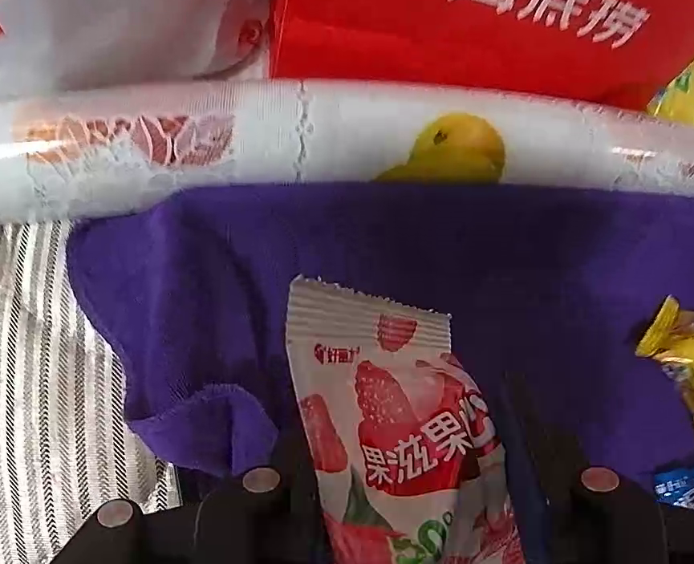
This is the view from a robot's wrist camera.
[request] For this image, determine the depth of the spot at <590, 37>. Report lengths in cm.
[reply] About 19.0 cm.
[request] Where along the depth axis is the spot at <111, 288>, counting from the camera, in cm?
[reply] 17.1 cm from the camera.
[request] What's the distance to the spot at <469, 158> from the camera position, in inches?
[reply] That's 7.1 in.
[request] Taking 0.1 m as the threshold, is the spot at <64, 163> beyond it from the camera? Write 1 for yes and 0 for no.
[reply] 1
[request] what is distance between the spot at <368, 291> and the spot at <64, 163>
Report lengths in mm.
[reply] Straight line: 126 mm.
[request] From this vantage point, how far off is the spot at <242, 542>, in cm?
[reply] Approximately 6.6 cm.
